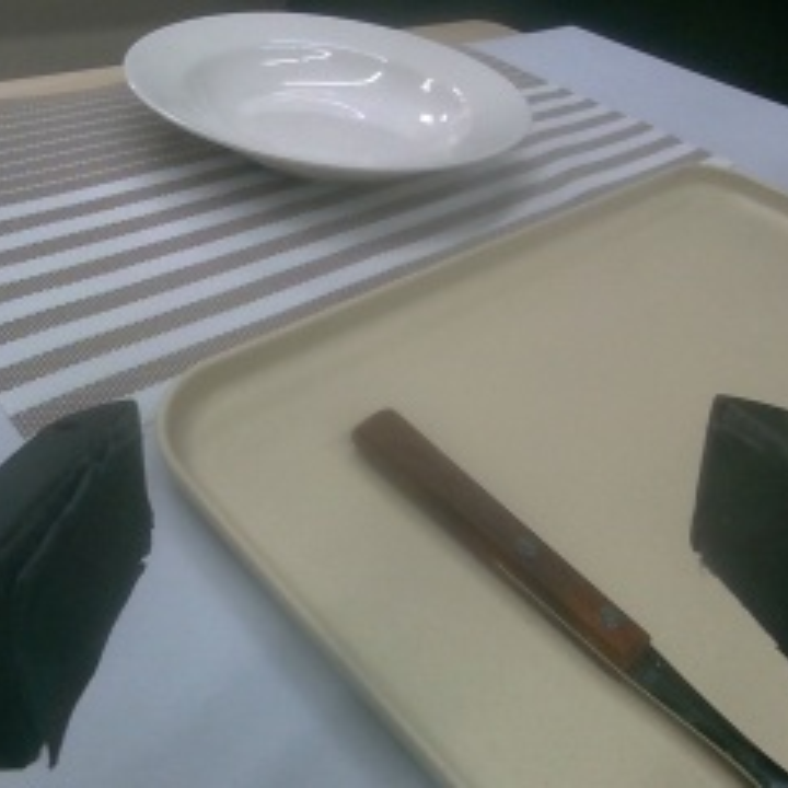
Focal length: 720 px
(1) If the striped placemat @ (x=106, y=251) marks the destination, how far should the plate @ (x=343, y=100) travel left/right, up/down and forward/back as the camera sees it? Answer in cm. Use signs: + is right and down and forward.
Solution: (-10, 12, -14)
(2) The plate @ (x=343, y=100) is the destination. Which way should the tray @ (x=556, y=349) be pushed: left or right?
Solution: left
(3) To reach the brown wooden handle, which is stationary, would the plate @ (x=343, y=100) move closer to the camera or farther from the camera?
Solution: closer
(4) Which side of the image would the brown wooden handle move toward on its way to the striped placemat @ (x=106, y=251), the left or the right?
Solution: left
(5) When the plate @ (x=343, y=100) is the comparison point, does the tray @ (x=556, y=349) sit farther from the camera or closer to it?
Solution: closer
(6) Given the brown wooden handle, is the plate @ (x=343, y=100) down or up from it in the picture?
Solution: up
